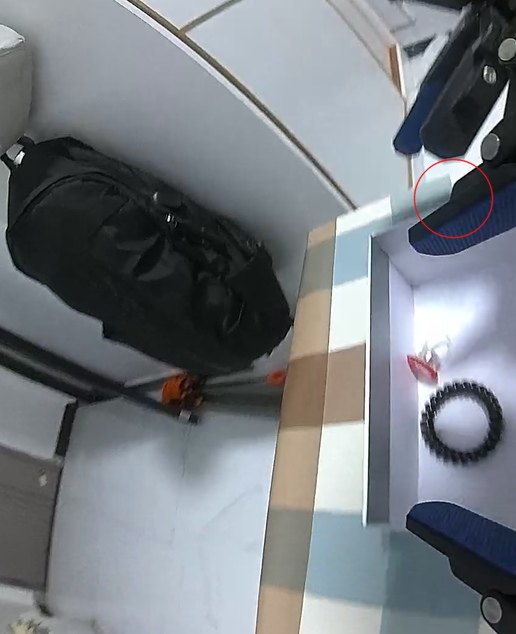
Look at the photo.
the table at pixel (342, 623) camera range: 17.5 centimetres
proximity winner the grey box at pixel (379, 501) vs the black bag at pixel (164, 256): The grey box
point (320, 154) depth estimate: 48.0 centimetres
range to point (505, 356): 18.9 centimetres
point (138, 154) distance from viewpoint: 46.2 centimetres
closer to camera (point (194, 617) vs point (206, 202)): Point (206, 202)
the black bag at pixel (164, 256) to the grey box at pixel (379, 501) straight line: 37.3 centimetres
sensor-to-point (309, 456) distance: 26.5 centimetres
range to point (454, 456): 18.2 centimetres
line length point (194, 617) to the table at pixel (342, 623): 86.7 centimetres
